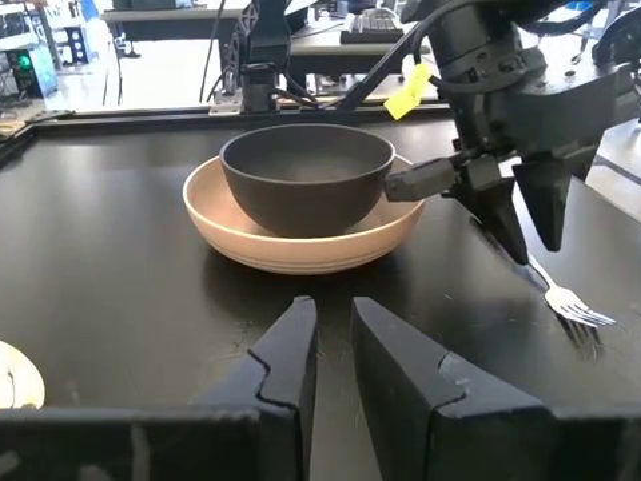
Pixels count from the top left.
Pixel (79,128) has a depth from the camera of 698 mm.
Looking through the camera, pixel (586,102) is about 254 mm away.
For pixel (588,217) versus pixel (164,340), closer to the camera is pixel (164,340).
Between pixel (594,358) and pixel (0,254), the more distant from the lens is pixel (0,254).
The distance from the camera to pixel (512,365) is 276 mm.
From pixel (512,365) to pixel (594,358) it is 54 mm.
